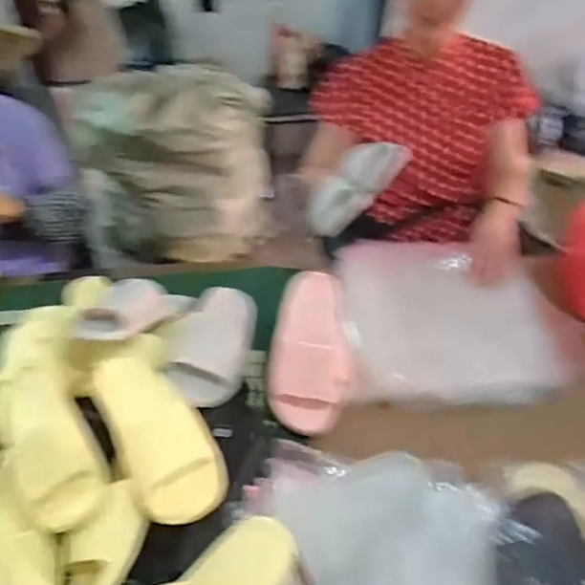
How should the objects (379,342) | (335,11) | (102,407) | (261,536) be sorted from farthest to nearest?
(335,11), (379,342), (102,407), (261,536)

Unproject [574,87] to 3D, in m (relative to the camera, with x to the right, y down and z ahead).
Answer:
(1.110, -0.806, 2.157)

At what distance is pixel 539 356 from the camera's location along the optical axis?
83.9 centimetres

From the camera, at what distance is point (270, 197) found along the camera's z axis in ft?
7.51

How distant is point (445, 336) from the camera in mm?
971

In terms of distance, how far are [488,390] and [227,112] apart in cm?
127.4

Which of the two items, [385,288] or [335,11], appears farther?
[335,11]

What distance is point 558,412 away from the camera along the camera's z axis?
31.85 inches

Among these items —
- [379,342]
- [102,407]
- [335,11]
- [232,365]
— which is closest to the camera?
[102,407]

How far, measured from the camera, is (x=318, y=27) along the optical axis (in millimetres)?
2060

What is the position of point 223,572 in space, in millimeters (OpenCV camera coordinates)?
(-76, 306, 601)

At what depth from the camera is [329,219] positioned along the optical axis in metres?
0.96

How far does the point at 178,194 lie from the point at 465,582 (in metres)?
1.55

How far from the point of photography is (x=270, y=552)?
24.31 inches

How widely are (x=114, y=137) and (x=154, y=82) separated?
0.23m

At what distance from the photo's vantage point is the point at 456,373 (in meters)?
0.96

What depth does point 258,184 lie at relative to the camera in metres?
2.10

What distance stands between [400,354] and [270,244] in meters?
1.22

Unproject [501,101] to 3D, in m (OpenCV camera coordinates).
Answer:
(0.421, -0.384, 1.105)

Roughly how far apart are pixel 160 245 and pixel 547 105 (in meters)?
1.57

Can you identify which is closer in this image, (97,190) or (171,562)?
(171,562)

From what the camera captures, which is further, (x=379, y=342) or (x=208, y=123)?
(x=208, y=123)

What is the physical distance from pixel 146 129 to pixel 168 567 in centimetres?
148.3
